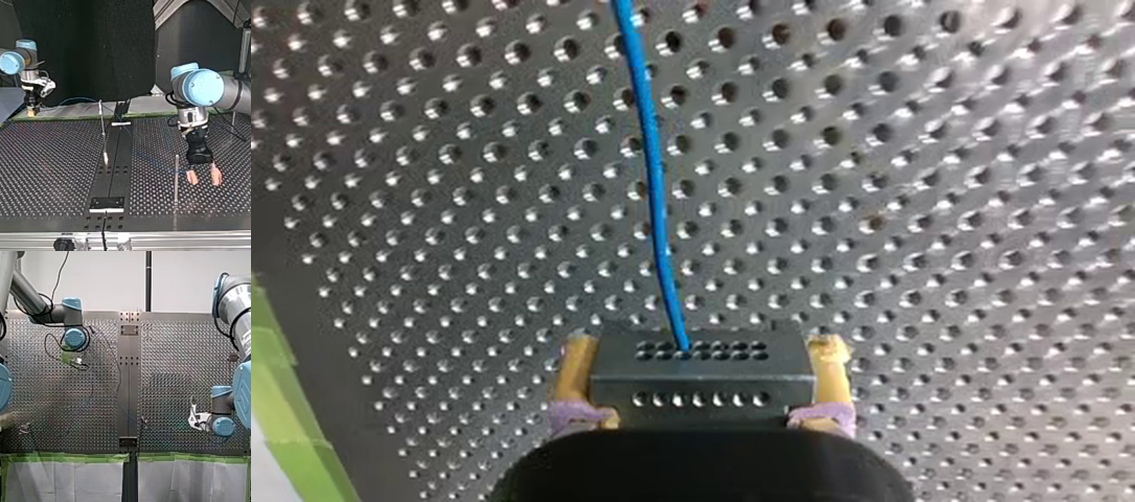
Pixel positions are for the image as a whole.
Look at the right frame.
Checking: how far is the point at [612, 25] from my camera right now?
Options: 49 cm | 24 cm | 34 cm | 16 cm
24 cm
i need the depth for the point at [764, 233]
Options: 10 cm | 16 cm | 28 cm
28 cm
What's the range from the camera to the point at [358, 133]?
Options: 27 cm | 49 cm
27 cm
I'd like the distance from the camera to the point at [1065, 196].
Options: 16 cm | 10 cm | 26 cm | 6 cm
26 cm
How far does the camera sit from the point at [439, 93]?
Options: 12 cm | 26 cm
26 cm
